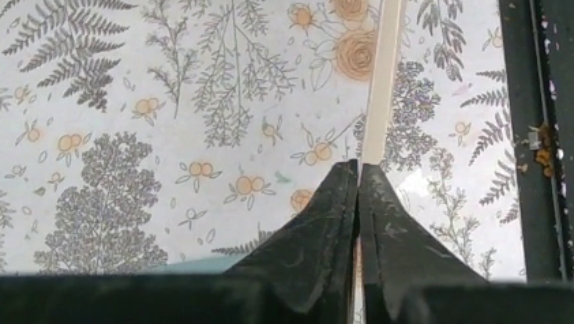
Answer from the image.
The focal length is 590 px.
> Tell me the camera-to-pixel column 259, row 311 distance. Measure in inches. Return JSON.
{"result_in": 1.5}
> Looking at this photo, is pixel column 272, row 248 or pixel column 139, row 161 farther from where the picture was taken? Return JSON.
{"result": "pixel column 139, row 161"}
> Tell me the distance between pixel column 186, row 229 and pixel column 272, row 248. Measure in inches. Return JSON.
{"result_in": 13.6}
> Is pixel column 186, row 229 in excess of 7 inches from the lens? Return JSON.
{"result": true}
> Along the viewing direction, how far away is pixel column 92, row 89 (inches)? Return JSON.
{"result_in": 17.6}
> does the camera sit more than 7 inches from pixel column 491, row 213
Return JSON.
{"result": true}
